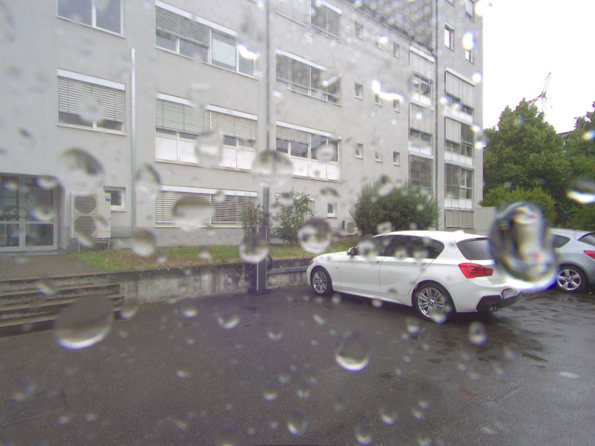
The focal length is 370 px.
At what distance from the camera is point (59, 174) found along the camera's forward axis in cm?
1057

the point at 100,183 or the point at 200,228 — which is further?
the point at 200,228

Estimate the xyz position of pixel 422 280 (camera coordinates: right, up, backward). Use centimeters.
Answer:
(206, -91, -609)

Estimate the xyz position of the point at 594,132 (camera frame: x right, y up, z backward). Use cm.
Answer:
(2597, 759, -3294)

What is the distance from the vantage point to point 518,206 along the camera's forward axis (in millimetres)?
22236

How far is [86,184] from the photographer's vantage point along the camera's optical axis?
11.1 metres

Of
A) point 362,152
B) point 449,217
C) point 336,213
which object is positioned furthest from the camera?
point 449,217

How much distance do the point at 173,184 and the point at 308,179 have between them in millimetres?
6513

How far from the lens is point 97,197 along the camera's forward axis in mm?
10702

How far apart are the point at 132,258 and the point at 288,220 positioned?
20.6 feet

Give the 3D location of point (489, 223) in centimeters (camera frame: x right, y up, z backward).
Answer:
(842, -5, -1634)

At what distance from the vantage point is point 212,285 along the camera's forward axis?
782cm

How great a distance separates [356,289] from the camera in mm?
7220

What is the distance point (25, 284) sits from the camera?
5.66 metres

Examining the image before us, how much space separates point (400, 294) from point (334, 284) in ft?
5.38

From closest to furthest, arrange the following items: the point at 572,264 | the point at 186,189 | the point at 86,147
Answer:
the point at 572,264, the point at 86,147, the point at 186,189

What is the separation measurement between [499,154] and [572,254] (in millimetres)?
31572

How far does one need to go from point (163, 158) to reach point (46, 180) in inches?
169

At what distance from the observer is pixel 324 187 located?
17.8 metres

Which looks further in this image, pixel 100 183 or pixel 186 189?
pixel 186 189

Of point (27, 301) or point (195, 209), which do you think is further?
point (195, 209)

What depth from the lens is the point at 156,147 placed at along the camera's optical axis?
1249 cm

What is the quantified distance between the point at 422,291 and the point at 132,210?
9639 mm
